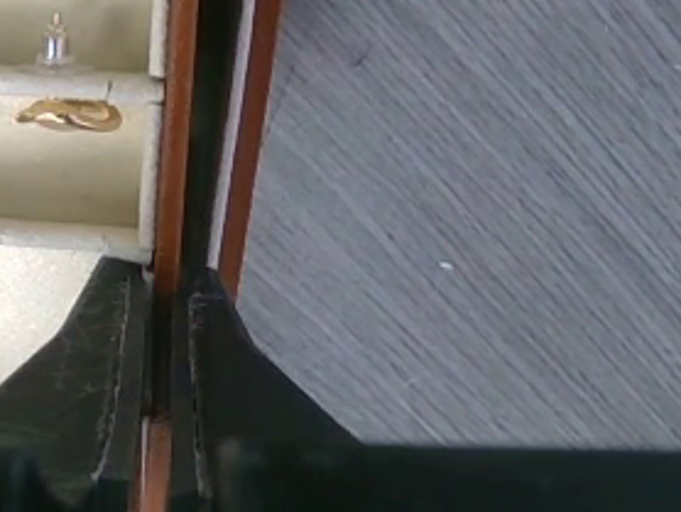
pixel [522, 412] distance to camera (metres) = 0.25
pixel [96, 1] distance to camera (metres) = 0.12
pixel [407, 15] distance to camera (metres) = 0.20
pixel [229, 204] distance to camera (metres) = 0.16
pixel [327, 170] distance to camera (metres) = 0.21
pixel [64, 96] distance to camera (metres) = 0.12
